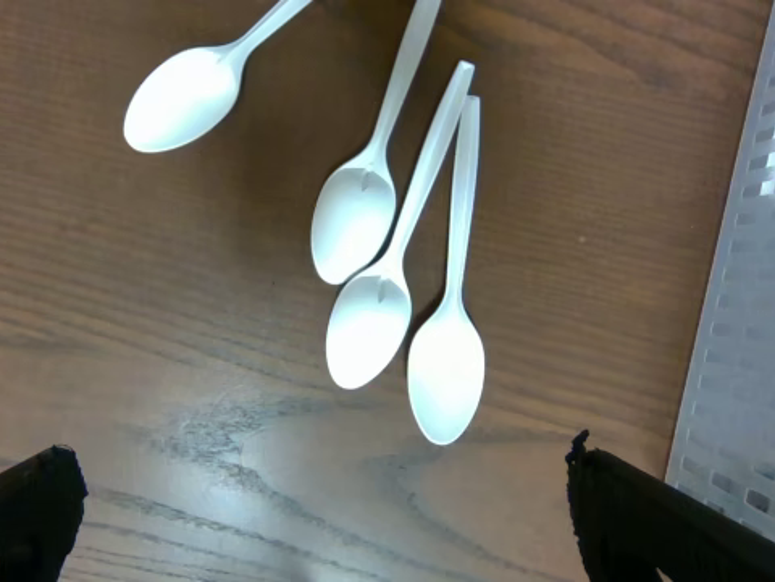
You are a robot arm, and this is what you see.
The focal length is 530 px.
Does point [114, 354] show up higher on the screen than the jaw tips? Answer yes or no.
yes
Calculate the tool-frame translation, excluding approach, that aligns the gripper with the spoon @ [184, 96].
left 2.4 in, up 1.8 in
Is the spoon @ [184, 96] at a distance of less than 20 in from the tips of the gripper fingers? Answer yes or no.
yes
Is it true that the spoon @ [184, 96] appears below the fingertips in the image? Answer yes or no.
no
